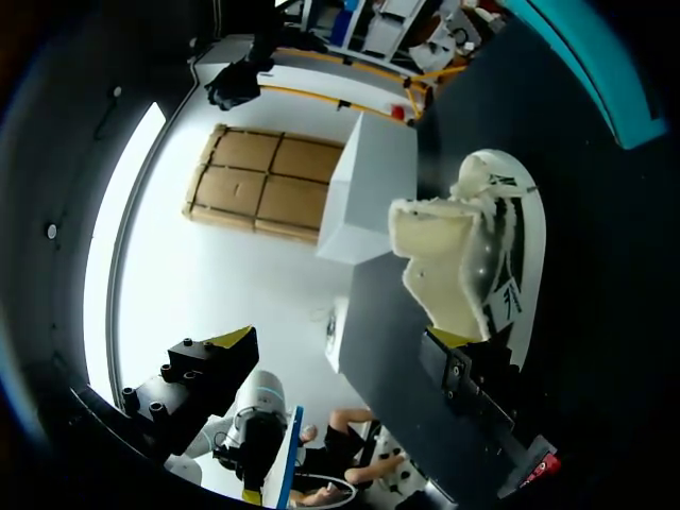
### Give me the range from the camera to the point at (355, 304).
683 millimetres from the camera.

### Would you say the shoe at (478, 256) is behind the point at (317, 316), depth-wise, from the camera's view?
No

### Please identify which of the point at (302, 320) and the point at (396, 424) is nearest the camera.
It looks like the point at (396, 424) is nearer.

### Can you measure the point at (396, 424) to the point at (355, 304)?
Approximately 416 millimetres.

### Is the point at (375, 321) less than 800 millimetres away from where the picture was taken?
Yes

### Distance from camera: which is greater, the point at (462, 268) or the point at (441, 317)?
The point at (441, 317), it's more distant.

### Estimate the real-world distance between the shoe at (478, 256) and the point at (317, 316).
About 1512 millimetres apart.

